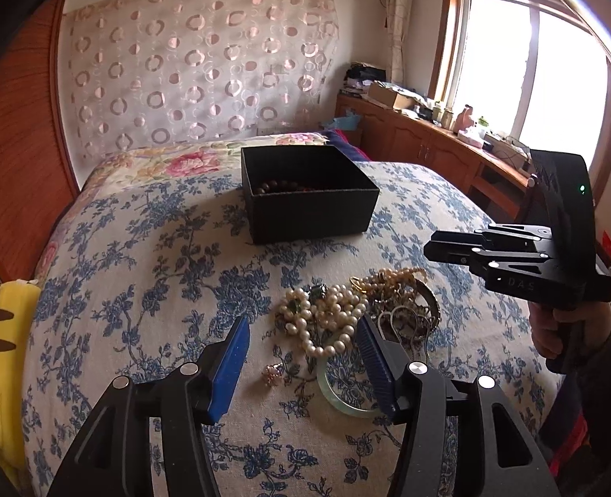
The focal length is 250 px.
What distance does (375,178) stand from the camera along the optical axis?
0.390 meters

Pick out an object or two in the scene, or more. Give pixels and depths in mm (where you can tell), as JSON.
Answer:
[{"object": "yellow plush", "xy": [6, 347]}, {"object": "floral bedspread", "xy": [177, 160], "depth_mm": 1056}, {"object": "black open box", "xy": [310, 204], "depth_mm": 222}, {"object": "small pink ring", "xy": [273, 372]}, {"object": "pearl necklace", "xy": [327, 315]}, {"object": "pale green bangle", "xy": [343, 399]}]

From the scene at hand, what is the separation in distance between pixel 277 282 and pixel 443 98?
2.189 m

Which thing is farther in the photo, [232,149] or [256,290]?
[232,149]

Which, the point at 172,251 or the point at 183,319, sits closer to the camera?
the point at 183,319

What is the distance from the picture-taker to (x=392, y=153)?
5.350 feet

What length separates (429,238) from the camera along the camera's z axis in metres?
0.282

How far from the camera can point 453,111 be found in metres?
1.315

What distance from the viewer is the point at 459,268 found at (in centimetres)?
24.9

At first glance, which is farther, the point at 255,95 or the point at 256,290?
the point at 255,95

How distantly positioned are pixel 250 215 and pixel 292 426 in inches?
7.20

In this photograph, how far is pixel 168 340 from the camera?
0.504 feet

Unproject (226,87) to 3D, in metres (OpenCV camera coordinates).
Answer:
(-0.630, -1.311, 1.592)

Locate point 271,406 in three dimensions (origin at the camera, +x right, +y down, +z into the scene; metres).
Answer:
(-0.022, 0.101, 0.132)

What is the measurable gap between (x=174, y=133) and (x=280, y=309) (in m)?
2.067

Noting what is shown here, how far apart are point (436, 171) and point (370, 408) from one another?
1540mm

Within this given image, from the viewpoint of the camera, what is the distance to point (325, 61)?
5.566 feet

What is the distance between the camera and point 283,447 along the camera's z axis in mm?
112
